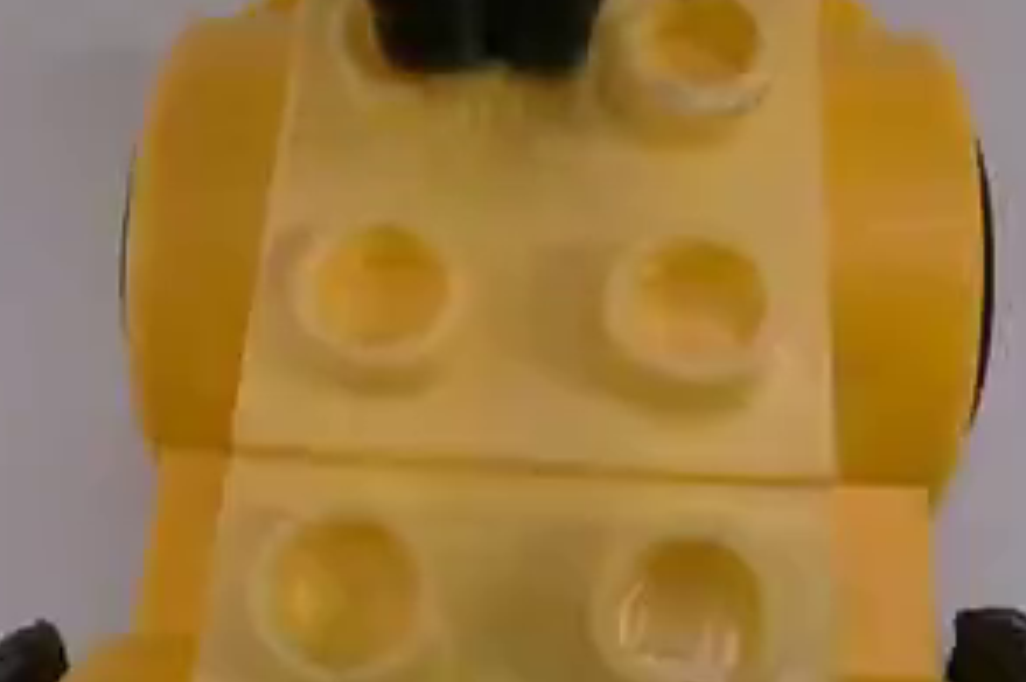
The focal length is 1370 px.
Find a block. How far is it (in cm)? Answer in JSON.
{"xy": [569, 274], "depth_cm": 7.5}
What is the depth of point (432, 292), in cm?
7.5
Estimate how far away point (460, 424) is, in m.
0.072
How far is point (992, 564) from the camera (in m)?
0.108
